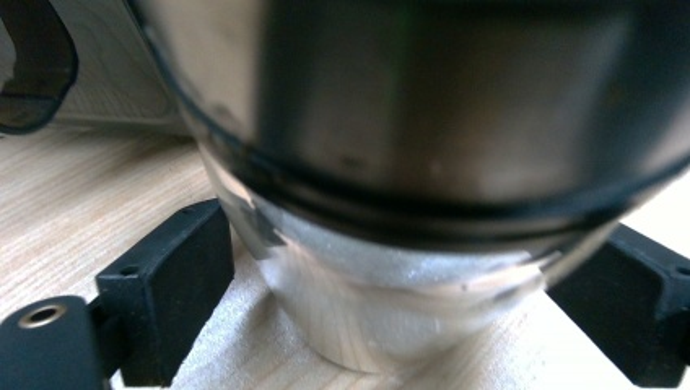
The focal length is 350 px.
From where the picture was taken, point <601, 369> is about 11 cm away.
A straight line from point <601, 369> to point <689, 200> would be 15 cm long.
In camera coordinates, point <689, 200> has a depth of 20 cm.
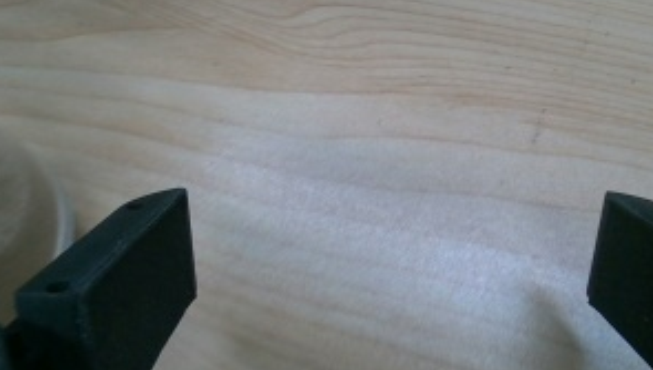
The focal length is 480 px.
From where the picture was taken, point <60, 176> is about 16 cm away.
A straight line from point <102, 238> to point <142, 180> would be 9 cm long.
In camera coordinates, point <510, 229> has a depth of 14 cm.
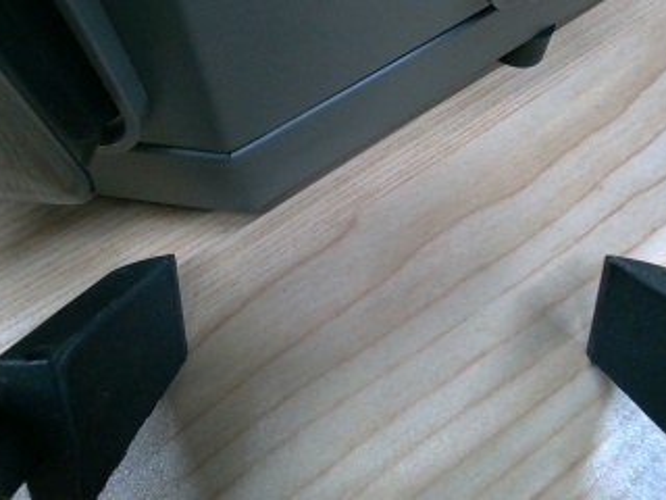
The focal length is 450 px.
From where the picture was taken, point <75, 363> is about 6 cm away.
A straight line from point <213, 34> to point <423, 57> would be 6 cm long.
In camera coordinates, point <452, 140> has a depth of 15 cm.
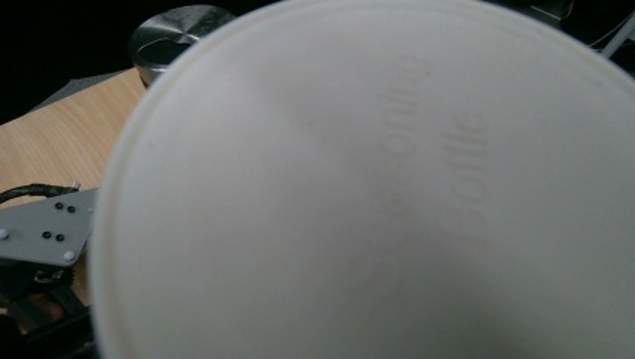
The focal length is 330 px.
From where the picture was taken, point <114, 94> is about 46 cm away.
